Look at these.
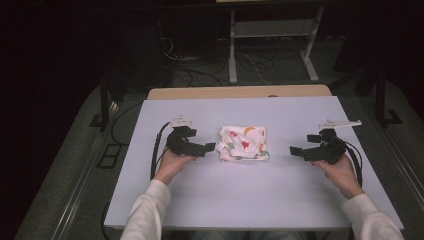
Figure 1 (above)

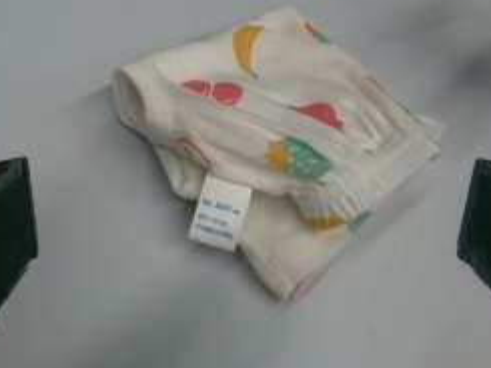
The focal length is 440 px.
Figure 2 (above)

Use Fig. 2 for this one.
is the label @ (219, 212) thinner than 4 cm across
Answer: yes
